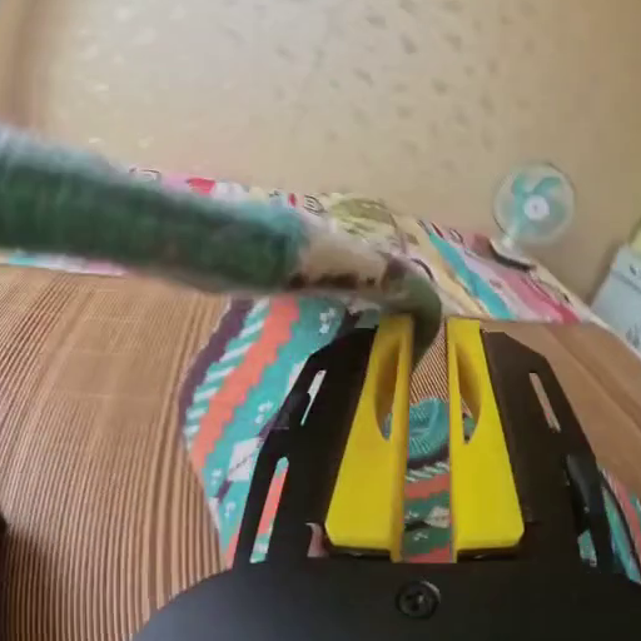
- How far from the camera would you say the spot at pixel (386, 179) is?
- 170.5 centimeters.
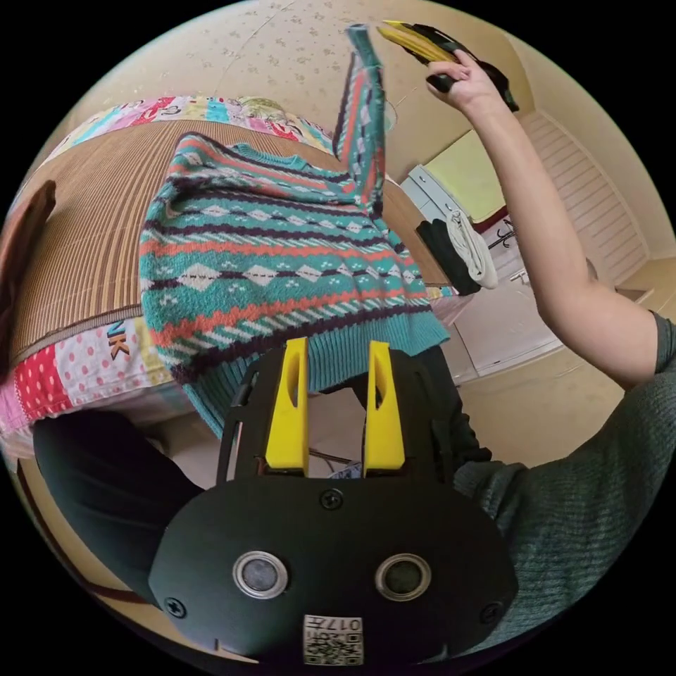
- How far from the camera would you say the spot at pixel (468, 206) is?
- 179.4 centimeters.
